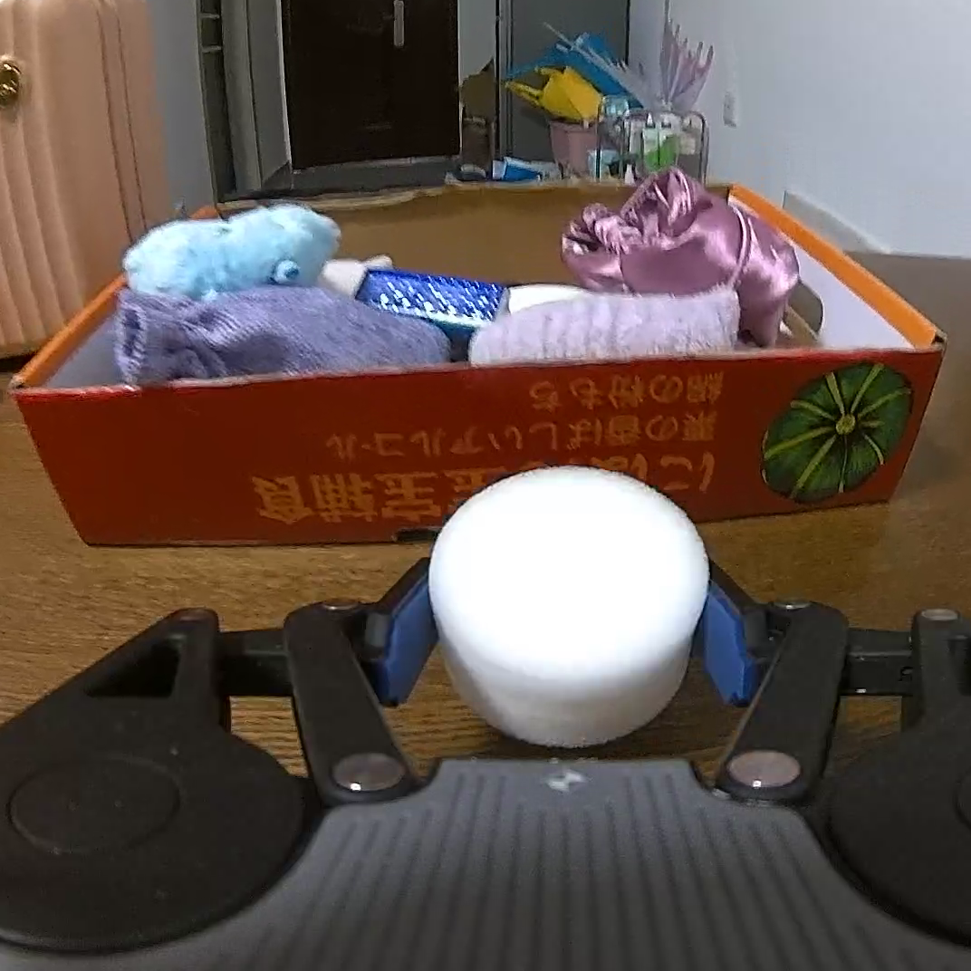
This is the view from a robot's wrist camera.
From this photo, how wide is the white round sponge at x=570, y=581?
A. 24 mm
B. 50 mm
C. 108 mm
B. 50 mm
